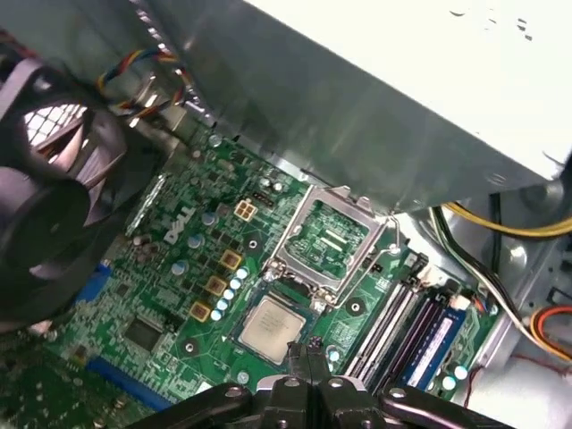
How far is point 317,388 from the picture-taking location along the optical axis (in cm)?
11.3

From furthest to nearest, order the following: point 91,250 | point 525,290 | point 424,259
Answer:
point 525,290 → point 424,259 → point 91,250

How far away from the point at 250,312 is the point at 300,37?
165 mm

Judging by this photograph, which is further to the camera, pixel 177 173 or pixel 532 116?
pixel 177 173

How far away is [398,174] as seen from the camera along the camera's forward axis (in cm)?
14.0

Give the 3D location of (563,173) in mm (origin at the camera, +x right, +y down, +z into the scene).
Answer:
(189, -32, 237)

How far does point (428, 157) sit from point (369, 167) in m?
0.043

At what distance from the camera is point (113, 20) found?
0.141m

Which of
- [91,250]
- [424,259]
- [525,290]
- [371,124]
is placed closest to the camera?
[371,124]

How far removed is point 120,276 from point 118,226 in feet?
0.203

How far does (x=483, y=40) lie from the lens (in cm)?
8.5

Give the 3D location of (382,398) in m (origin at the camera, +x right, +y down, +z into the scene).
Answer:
(0.030, 0.053, 0.106)

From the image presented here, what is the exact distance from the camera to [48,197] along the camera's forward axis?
116 mm

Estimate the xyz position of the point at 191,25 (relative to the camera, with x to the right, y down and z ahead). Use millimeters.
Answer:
(-32, -66, 119)

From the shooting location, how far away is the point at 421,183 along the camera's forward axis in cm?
13.5

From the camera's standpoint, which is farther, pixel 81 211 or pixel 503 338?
pixel 503 338

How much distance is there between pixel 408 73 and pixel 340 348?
0.582 feet

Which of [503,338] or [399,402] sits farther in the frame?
[503,338]

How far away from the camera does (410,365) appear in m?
0.209

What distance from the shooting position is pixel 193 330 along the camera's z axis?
0.725ft

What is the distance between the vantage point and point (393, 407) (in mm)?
103

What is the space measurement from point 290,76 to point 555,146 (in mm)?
75

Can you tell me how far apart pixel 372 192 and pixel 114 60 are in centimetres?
13.8
